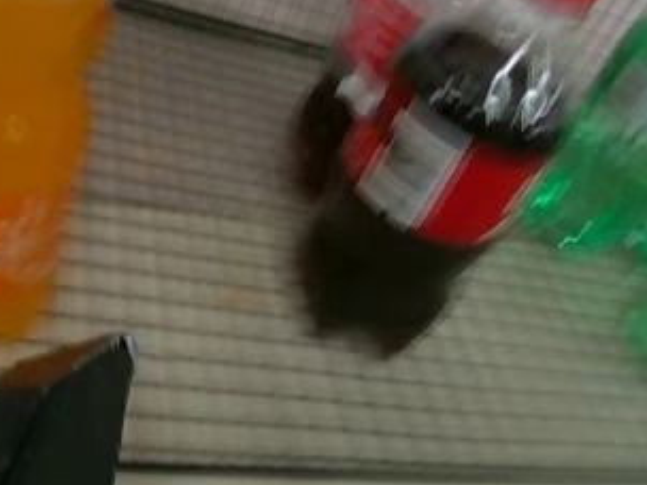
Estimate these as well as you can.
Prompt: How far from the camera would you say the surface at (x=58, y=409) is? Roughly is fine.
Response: From the viewpoint of this photo, the surface at (x=58, y=409) is 77 millimeters away.

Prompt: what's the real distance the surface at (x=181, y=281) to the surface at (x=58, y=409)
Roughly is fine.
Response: Taking depth into account, the surface at (x=181, y=281) and the surface at (x=58, y=409) are 231 millimeters apart.

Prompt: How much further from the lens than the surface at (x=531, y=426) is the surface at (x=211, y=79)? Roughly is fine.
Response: With the surface at (x=531, y=426) set to zero depth, the surface at (x=211, y=79) sits at 89 millimeters.

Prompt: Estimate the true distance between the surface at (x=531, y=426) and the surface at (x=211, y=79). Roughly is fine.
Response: A string stretched from the surface at (x=531, y=426) to the surface at (x=211, y=79) would measure 216 millimeters.

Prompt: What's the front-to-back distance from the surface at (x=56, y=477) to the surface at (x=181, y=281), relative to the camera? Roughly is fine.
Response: The surface at (x=181, y=281) is more remote from the camera than the surface at (x=56, y=477) by 231 millimeters.

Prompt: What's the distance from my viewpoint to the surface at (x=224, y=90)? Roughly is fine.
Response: The range from the camera to the surface at (x=224, y=90) is 403 millimeters.

